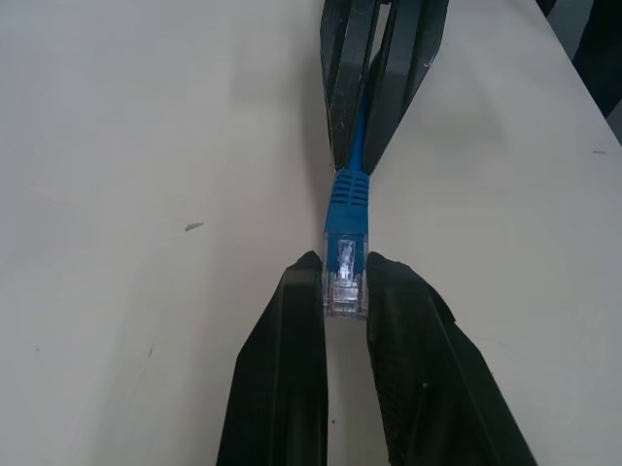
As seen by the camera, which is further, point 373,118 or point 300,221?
point 300,221

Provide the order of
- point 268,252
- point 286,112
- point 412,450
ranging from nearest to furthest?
point 412,450 → point 268,252 → point 286,112

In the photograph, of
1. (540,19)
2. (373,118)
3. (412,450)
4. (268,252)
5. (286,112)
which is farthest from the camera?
(540,19)

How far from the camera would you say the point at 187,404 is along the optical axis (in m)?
0.11

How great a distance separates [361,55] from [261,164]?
65 millimetres

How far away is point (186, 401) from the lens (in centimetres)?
10.9

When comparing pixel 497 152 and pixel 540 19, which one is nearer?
pixel 497 152

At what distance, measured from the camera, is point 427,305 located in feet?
0.24

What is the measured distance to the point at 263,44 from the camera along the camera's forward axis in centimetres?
19.9

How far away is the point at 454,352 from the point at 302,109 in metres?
0.13

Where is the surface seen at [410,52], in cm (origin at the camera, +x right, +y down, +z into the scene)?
(2.7, -4.9, 10.2)

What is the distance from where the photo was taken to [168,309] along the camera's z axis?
0.12 m

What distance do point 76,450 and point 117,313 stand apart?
0.04m

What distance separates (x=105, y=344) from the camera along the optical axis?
11.9 cm

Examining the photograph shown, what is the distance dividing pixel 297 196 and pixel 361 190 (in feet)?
0.13

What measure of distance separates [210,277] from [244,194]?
1.39 inches

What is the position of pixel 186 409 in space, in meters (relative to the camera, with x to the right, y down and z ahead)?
(-0.035, 0.050, 0.108)

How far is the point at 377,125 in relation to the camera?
4.14 inches

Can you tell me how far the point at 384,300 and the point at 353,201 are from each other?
4.0cm

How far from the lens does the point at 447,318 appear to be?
0.07 metres

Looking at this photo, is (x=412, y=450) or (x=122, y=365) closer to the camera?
(x=412, y=450)

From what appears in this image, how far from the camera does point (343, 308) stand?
92 mm

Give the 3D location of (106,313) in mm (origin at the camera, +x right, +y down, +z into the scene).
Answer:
(-67, 26, 125)
